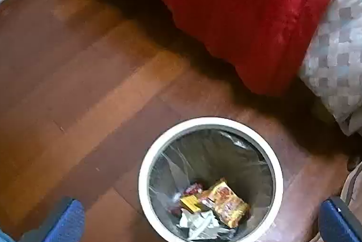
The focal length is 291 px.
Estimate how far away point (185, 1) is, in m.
0.798
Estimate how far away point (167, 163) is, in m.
0.553
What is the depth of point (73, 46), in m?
1.008
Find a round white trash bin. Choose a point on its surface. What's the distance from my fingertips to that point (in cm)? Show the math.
Where the fingertips would meet: at (200, 189), depth ≈ 13.1 cm
Round white trash bin: at (151, 168), depth ≈ 49.5 cm
Ahead = object depth - fingertip depth = 49.5 - 13.1 = 36.4 cm
Right of the fingertips ≈ -8.6 cm
Down from the fingertips ≈ 5.9 cm
Straight-line distance = sqrt(ahead^2 + right^2 + down^2) = sqrt(36.4^2 + (-8.6)^2 + 5.9^2) = 37.9 cm
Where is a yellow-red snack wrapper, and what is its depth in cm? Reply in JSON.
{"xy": [227, 203], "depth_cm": 60.7}
